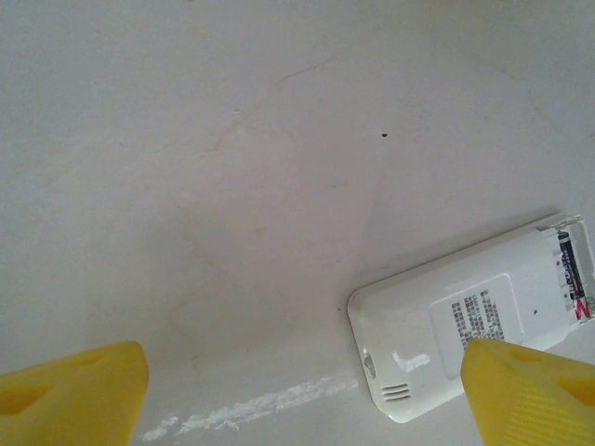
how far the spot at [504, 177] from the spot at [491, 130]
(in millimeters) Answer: around 24 millimetres
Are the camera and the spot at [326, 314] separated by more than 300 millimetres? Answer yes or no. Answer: no
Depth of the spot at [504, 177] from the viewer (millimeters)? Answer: around 176 millimetres
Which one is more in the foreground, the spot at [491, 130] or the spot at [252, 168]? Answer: the spot at [252, 168]
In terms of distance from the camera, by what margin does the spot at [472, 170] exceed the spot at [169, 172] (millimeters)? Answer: around 38 millimetres
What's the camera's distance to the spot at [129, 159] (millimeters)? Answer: around 129 millimetres
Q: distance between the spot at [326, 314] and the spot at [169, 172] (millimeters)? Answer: around 82 millimetres
